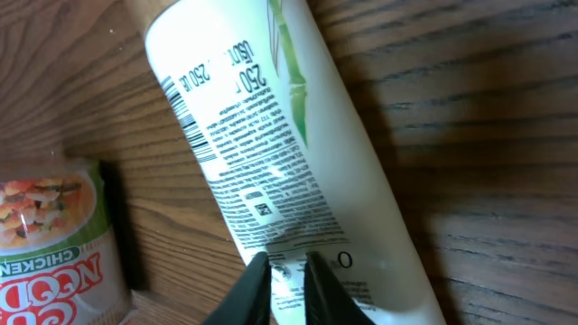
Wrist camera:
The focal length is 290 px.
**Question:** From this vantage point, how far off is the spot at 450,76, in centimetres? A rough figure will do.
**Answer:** ~9 cm

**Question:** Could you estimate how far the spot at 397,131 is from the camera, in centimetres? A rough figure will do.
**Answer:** ~10 cm

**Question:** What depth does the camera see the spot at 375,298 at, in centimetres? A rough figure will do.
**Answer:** ~10 cm

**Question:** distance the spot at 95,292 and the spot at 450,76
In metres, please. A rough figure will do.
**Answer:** ~0.21 m

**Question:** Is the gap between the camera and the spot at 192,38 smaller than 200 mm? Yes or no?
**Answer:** Yes

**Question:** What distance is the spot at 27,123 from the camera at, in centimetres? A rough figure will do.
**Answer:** ~23 cm

